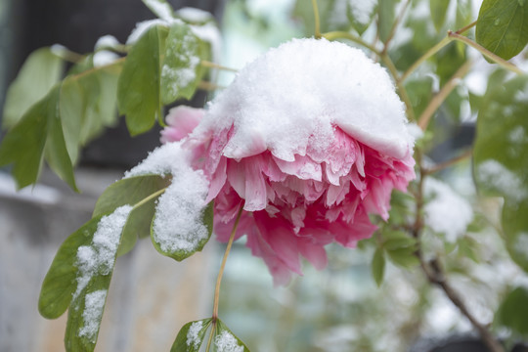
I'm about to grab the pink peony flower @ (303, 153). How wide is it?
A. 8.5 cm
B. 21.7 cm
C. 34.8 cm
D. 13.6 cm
D
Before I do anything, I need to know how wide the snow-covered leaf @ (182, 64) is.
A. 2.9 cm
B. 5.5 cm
A
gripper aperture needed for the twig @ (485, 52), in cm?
0.4 cm
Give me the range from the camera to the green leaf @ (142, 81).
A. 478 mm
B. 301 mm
A
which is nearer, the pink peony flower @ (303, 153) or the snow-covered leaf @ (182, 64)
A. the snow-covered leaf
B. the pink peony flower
B
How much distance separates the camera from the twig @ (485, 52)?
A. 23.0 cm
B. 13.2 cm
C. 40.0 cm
C
